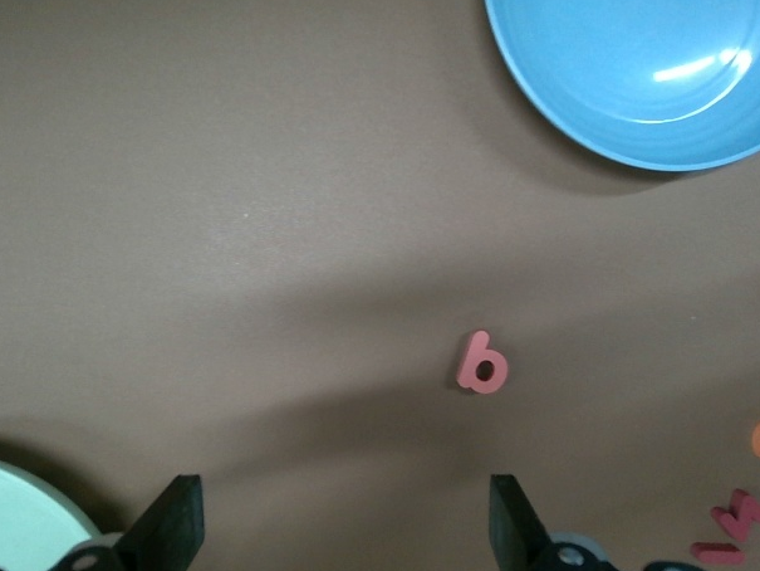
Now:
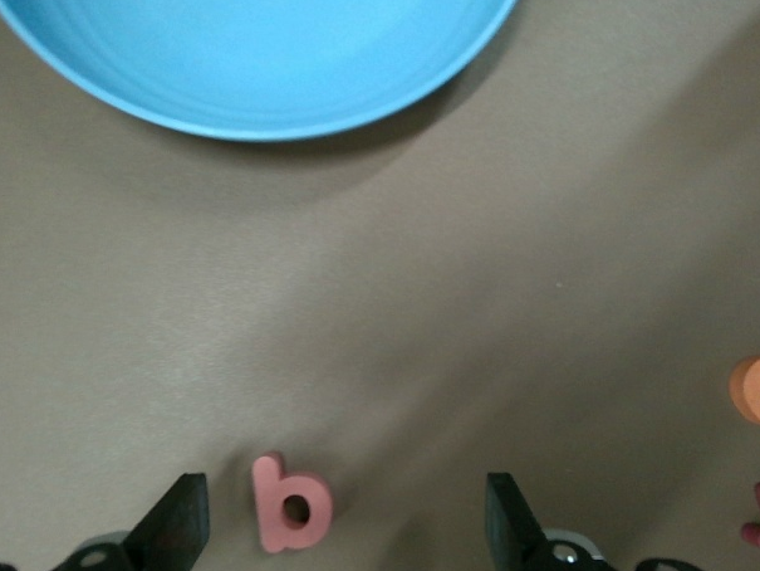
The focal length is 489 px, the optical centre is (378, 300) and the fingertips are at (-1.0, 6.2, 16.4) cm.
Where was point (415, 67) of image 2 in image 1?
[668, 143]
